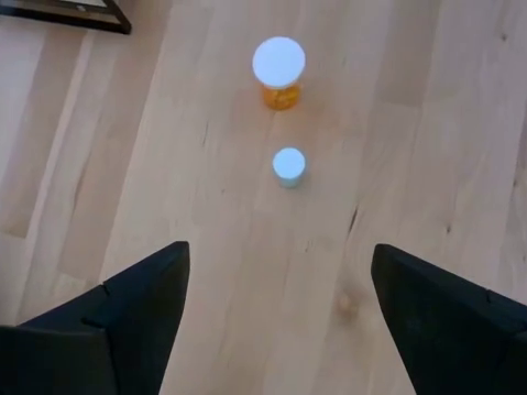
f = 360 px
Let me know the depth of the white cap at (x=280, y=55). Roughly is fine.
about 30cm
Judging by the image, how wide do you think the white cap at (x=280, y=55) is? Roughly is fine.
about 5cm
